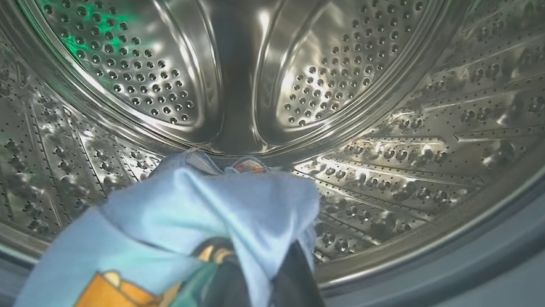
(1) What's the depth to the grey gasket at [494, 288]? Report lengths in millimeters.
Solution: 146
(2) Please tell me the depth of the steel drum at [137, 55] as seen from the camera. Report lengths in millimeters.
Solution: 387
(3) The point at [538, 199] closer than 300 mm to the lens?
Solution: yes
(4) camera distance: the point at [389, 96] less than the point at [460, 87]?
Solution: no
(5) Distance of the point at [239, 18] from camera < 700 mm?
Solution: yes
